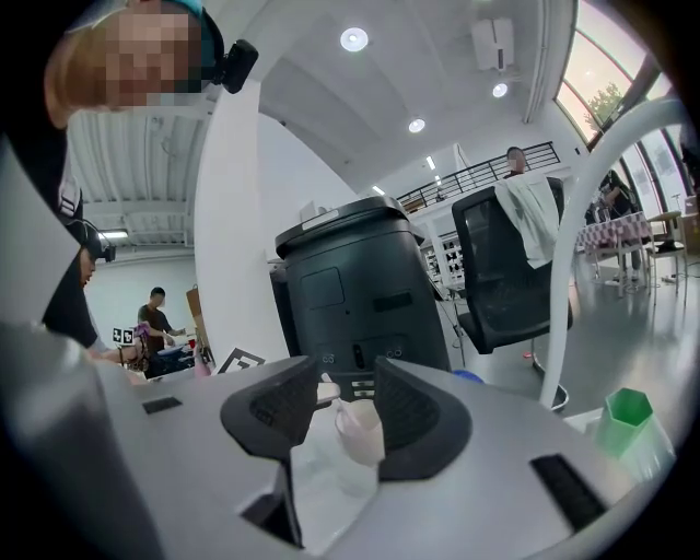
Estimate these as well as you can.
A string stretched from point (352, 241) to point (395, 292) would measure 8.3 inches.
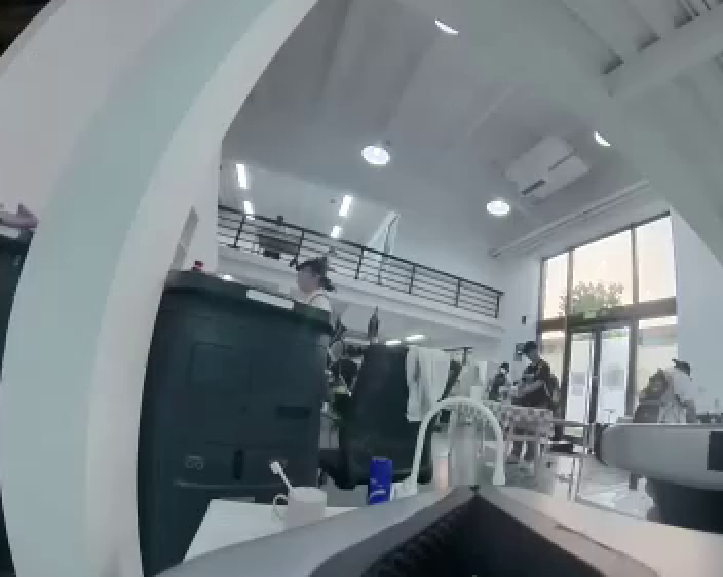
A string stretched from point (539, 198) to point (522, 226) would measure 37.8 inches.
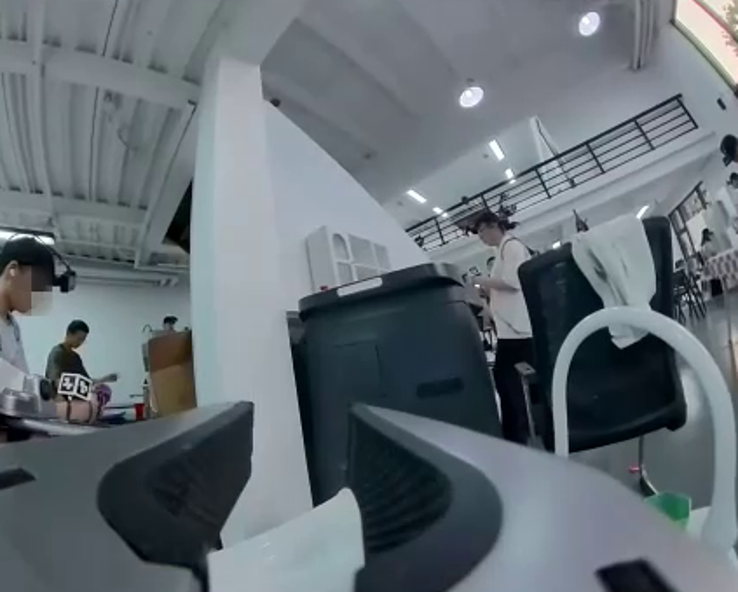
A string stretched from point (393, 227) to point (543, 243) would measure 133.8 inches.
